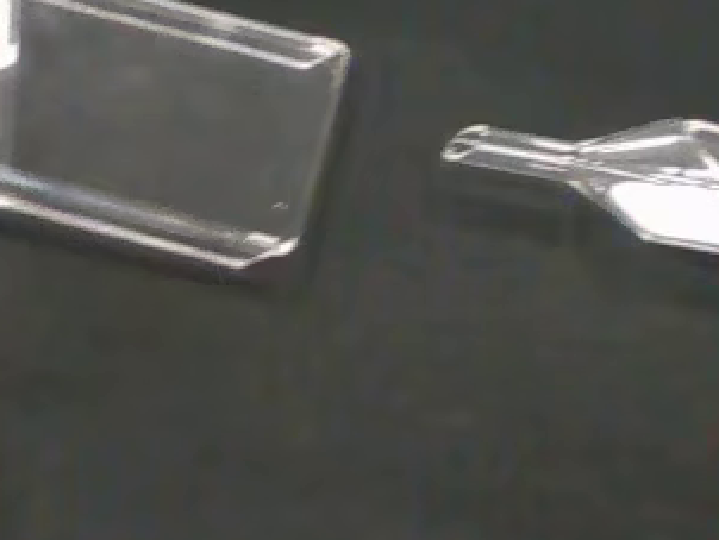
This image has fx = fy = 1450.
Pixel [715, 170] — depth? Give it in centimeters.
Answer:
approximately 43.0 centimeters
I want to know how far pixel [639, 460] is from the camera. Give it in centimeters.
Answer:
approximately 36.5 centimeters
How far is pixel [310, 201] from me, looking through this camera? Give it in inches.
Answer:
approximately 15.9 inches
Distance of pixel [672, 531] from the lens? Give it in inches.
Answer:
approximately 13.9 inches
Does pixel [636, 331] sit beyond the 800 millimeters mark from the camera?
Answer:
nope
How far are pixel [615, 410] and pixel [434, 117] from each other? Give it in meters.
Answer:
approximately 0.115 meters
